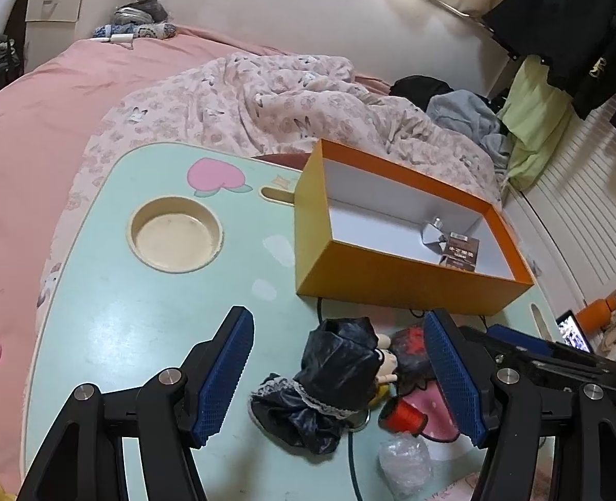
Question: Report the depth value at the black-dressed doll seen at (x=333, y=376).
Answer: ~16.3cm

Question: The crumpled quilt seen at (x=297, y=108) is further than the box seen at (x=390, y=268) by how much?
Answer: ~42.4cm

Question: Determine whether point (x=368, y=188) is positioned at a distance of less than 23cm from the camera. Write 1 for yes and 0 for no.
Answer: 0

Question: What's the depth to point (x=509, y=29)?
Answer: ~85.8cm

Question: How far apart, point to point, are the black-dressed doll seen at (x=333, y=376) and the box seen at (x=390, y=268)?
Answer: ~9.6cm

Question: Would you say point (x=337, y=453) sits under 13cm away from the camera? Write 1 for yes and 0 for no.
Answer: 0

Question: Which sits in front relative to the camera, point (x=438, y=240) or point (x=231, y=20)?
Answer: Point (x=438, y=240)

